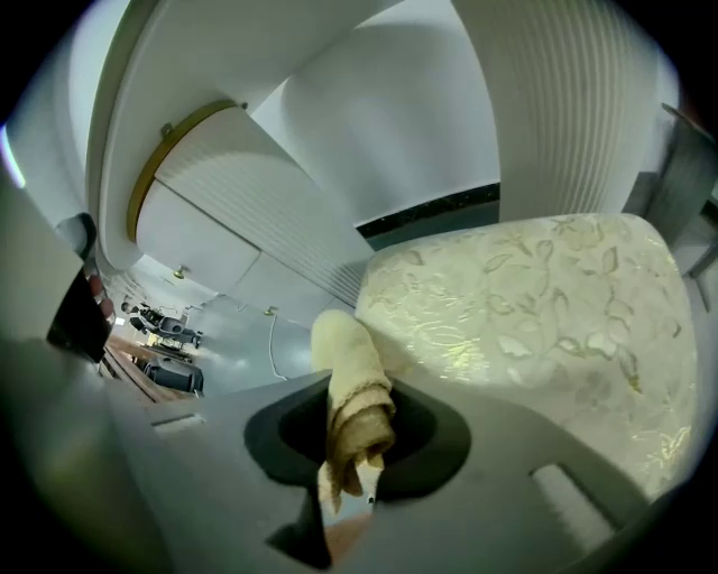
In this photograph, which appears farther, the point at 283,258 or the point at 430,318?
the point at 283,258

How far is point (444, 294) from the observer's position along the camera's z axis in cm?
12.2

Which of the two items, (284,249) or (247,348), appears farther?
(247,348)

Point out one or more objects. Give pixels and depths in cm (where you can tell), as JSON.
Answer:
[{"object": "cloth", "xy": [356, 391], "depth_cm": 7.8}, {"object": "cushioned seat", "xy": [527, 303]}]

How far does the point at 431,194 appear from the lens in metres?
0.596

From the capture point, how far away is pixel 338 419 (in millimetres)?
74

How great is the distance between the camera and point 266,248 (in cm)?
28.3

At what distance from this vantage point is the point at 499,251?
10.9cm

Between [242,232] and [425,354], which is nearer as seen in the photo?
[425,354]

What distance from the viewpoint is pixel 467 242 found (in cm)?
13.0

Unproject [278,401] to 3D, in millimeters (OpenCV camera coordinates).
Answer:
(-36, 52, 63)

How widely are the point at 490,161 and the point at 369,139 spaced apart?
1.392 feet

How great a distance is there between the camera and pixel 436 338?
0.112 metres

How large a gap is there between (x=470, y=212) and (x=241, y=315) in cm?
179.7

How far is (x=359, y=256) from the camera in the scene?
1.608 feet

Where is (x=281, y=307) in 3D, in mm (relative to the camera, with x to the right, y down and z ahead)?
(-196, 53, 397)

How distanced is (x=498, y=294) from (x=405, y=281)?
7.5 cm

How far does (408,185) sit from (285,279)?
563 millimetres
